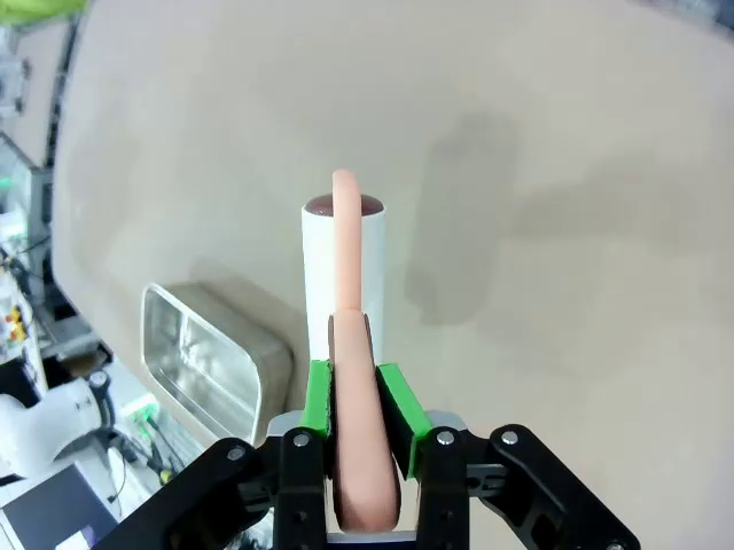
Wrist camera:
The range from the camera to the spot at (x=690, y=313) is 20.7 cm.
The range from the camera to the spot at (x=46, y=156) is 126.4 cm.
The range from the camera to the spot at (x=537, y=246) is 25.4 cm.
